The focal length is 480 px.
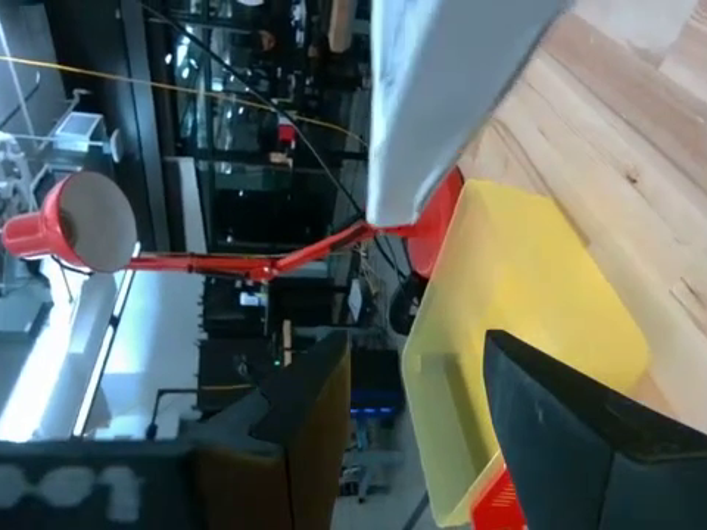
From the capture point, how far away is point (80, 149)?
4351 mm

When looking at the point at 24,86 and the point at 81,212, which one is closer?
the point at 81,212

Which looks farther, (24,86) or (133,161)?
(133,161)

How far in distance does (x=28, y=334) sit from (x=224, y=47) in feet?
9.079

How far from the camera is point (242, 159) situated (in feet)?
15.229

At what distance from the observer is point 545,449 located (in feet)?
0.244

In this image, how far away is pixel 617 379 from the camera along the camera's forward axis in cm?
26.7

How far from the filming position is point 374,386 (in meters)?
3.422

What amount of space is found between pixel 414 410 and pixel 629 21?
0.386 metres

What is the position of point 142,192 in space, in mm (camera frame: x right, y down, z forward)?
(-2060, -712, 4761)

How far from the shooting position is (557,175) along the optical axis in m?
0.373

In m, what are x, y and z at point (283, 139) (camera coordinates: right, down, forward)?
(-0.589, -1.070, 4.101)

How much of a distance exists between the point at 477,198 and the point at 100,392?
4.391m

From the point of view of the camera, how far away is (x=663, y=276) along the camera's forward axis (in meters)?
0.266

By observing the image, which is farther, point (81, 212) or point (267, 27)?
point (267, 27)

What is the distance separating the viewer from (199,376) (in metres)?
3.854

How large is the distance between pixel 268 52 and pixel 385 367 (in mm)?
2588

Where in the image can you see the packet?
(441, 89)
